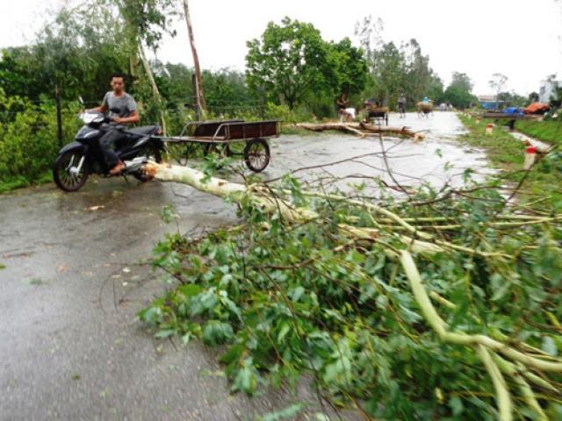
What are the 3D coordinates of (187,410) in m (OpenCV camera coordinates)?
(-0.44, 0.94, 1.95)

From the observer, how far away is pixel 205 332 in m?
2.39

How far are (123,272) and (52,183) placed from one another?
4907 mm

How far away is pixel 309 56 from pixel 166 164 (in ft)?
84.1

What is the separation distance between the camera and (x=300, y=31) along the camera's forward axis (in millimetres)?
28438

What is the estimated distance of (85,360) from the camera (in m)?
2.35

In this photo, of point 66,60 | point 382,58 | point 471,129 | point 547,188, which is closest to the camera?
point 547,188

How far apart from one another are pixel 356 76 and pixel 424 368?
39.6 m

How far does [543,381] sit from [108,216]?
16.7 ft

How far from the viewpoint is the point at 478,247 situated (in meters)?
2.64

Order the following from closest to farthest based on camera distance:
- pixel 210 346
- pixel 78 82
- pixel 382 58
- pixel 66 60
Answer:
1. pixel 210 346
2. pixel 66 60
3. pixel 78 82
4. pixel 382 58

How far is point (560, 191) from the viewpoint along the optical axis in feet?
10.1

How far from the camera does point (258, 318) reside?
2.26 metres

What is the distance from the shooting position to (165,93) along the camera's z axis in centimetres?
1706

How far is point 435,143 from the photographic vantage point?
51.3 feet

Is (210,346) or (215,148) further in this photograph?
(215,148)

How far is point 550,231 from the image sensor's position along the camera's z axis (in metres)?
2.23

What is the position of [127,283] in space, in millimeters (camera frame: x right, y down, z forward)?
(-1237, 592, 3357)

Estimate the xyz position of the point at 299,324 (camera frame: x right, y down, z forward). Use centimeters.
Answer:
(10, 61, 223)

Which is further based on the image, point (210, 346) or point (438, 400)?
point (210, 346)

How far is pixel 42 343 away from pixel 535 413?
2.60 metres

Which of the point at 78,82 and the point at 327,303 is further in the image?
the point at 78,82

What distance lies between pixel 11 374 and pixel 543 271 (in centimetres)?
268
